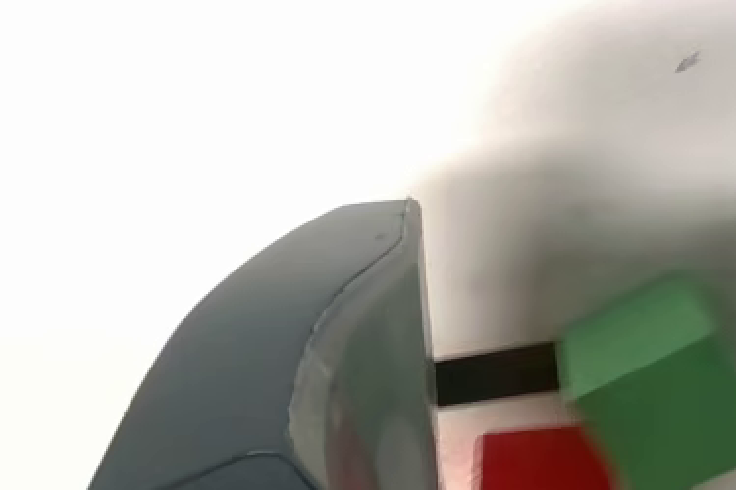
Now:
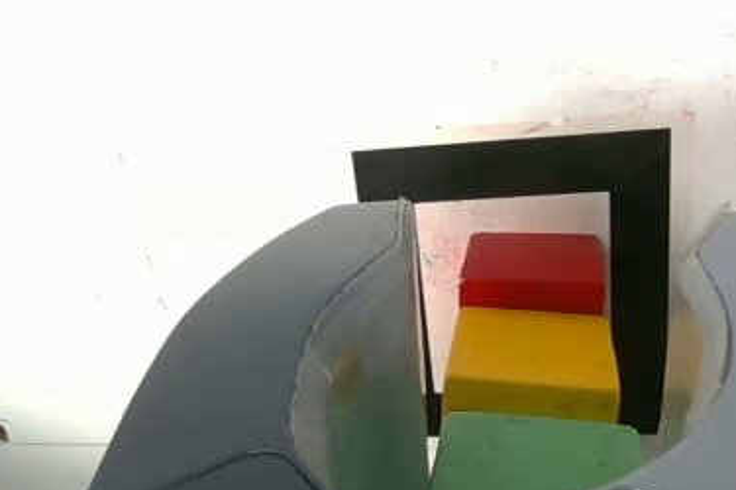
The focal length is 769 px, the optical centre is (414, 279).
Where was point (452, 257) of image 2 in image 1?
[464, 464]
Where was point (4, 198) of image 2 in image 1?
[18, 445]
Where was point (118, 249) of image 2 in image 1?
hidden
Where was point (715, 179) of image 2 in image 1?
hidden
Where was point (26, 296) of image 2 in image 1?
out of view
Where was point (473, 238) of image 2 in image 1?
[482, 449]
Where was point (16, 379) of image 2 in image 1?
out of view
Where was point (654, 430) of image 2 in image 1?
out of view
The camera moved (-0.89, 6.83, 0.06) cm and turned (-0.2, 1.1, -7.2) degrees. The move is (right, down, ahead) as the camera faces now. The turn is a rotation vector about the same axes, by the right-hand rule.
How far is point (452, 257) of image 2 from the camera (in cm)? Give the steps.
In image 1: (464, 464)
Lens distortion: small
Corrected for the turn = (464, 464) rotated by (0.2, -1.1, 7.2) degrees = (426, 465)
Parallax in y = 465 - 257 = 208 px
Pixels from centre = 465 - 279 = 186 px
Depth = (focal length * move down - pixels from centre * move ahead) / parallax = (769 * 6.83 - 186 * 0.06) / 208 = (5252.27 - 11.16) / 208 = 5241.11 / 208 = 25.2 cm
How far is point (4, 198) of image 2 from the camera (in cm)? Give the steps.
In image 1: (18, 445)
Lens distortion: small
Corrected for the turn = (18, 445) rotated by (0.2, -1.1, 7.2) degrees = (-18, 392)
Parallax in y = 392 - 198 = 194 px
Pixels from centre = 392 - 279 = 113 px
Depth = (focal length * move down - pixels from centre * move ahead) / parallax = (769 * 6.83 - 113 * 0.06) / 194 = (5252.27 - 6.78) / 194 = 5245.49 / 194 = 27.0 cm
